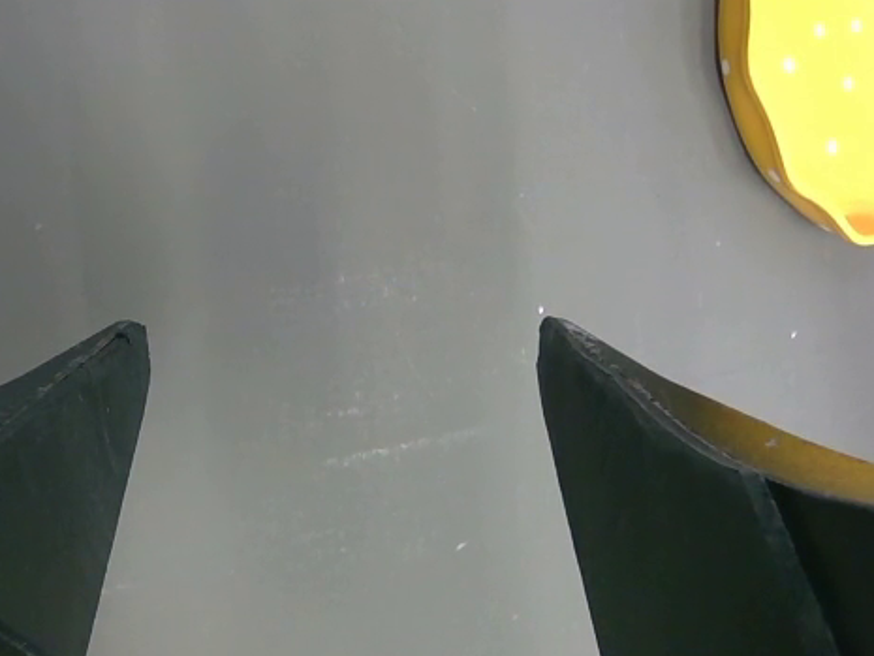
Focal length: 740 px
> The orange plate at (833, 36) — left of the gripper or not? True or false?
false
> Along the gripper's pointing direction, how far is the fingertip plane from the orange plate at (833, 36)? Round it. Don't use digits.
eight inches
